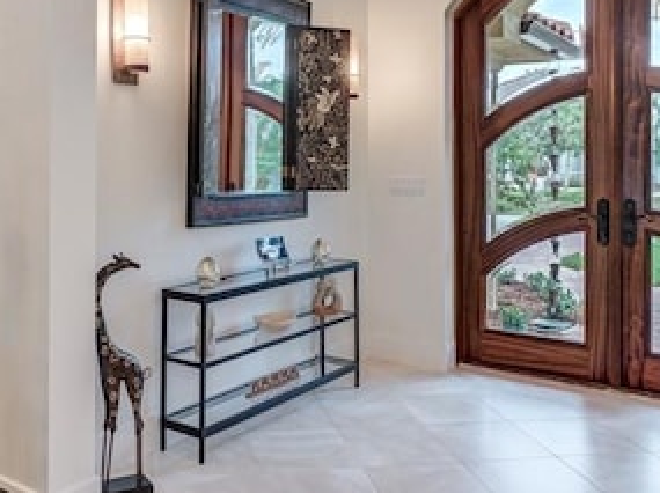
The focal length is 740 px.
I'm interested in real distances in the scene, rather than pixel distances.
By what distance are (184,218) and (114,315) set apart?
1.96 feet

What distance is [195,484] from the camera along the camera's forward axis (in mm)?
3054

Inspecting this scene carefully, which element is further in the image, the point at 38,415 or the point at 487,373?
the point at 487,373

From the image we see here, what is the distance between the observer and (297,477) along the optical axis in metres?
3.16

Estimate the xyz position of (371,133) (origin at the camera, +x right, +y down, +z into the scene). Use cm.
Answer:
(26, -77, 494)

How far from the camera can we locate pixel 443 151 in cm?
471

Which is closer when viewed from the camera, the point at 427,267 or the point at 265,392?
the point at 265,392

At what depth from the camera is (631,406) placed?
14.1 feet

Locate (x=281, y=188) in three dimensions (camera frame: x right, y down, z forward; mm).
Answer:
(-279, -328, 4061)

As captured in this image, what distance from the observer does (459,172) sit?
4.85m

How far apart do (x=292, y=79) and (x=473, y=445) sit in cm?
206

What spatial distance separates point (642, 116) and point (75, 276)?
3.27 metres

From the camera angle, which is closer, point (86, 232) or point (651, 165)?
point (86, 232)

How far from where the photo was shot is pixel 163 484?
3.04 metres

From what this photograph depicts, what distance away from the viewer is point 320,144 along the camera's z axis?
4.18 metres

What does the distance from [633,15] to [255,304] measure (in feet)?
8.70

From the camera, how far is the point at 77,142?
248 centimetres

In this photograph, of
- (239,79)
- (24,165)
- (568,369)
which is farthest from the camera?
(568,369)

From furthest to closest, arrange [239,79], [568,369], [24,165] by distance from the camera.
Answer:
1. [568,369]
2. [239,79]
3. [24,165]

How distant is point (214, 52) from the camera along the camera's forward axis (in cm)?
349

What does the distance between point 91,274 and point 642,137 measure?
10.4 ft

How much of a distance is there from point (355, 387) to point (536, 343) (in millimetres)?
1161

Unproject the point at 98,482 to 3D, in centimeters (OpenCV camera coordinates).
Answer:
(-85, 85, 270)
